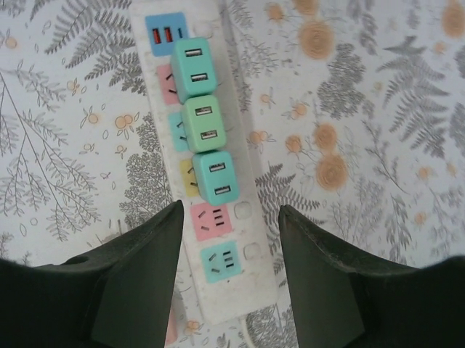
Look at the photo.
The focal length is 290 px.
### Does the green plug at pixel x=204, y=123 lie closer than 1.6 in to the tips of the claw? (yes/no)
no

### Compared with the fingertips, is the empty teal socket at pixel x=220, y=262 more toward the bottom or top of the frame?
bottom

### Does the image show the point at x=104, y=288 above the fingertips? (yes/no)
no

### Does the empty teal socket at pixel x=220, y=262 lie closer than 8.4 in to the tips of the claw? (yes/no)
yes

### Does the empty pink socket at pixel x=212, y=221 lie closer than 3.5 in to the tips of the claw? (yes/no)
no

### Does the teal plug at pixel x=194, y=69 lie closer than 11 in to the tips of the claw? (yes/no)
yes

